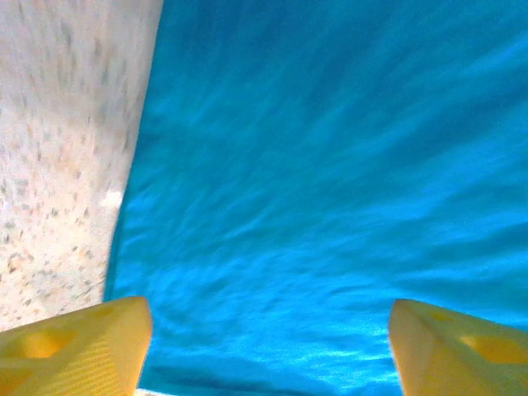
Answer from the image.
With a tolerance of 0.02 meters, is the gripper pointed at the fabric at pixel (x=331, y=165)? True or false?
False.
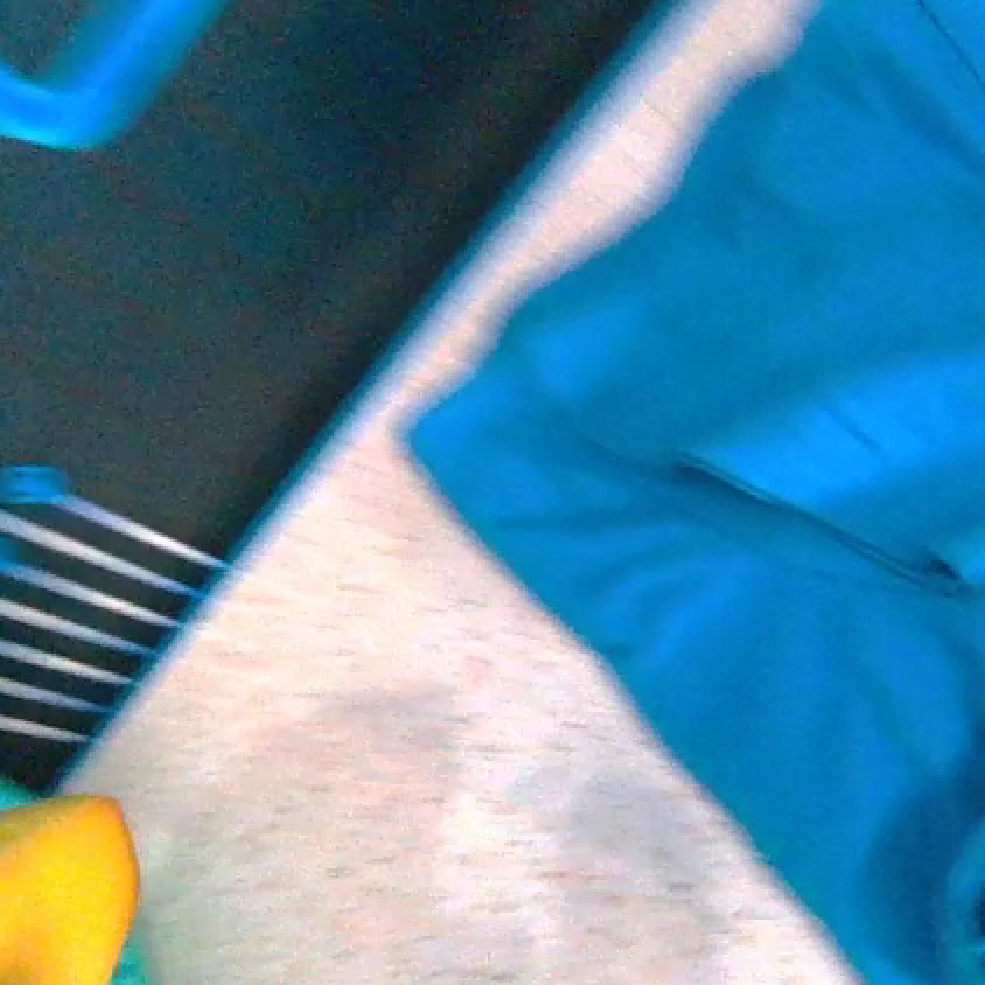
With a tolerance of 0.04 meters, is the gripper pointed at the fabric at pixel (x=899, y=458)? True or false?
False.
